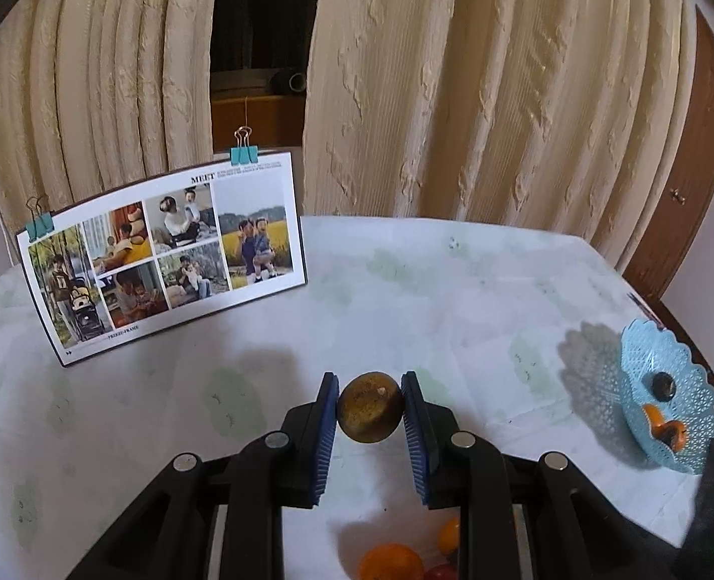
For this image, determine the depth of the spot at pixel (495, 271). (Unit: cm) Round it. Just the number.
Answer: 39
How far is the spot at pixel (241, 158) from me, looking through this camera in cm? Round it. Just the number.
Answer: 25
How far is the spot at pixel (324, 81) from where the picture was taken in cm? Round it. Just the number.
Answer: 45
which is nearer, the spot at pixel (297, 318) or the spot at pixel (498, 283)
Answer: spot at pixel (297, 318)
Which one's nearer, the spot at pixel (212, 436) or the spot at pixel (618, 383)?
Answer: spot at pixel (212, 436)
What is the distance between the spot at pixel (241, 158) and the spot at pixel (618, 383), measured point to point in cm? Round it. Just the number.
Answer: 47
